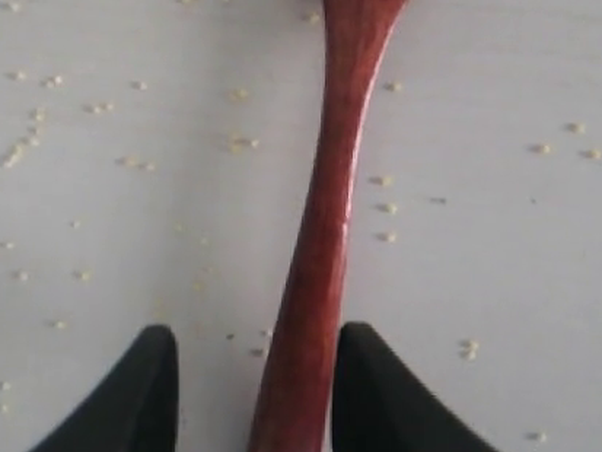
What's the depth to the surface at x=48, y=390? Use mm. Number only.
159

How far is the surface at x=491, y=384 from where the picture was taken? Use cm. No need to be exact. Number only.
16

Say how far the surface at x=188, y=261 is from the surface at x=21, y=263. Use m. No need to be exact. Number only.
0.04

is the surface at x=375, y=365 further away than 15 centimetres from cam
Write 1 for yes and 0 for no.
0

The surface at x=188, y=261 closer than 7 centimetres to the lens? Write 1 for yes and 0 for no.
0

